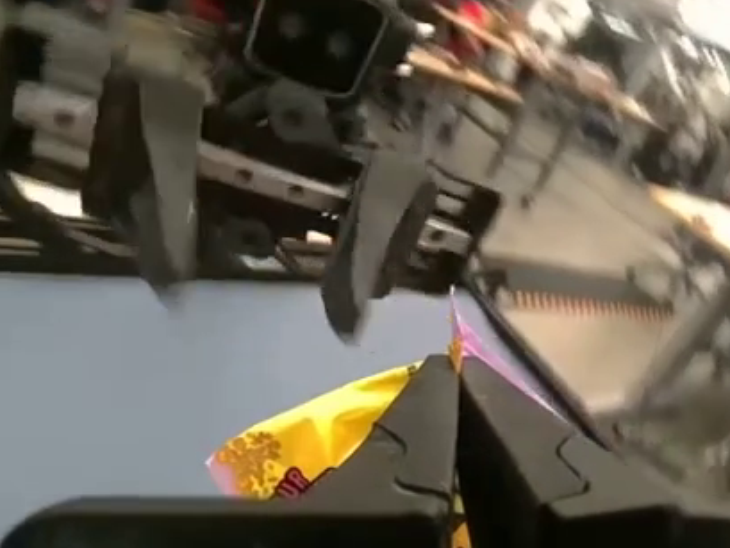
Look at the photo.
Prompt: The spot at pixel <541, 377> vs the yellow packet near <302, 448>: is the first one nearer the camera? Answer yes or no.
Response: No.

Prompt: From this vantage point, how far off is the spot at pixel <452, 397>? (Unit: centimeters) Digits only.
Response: 8.4

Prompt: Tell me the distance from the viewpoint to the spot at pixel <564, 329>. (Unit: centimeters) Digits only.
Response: 281.7

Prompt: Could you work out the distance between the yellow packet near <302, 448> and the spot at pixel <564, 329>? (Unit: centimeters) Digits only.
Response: 290.4

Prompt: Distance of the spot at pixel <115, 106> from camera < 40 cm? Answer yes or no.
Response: Yes.

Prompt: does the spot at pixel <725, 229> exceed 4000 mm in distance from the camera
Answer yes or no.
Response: No.

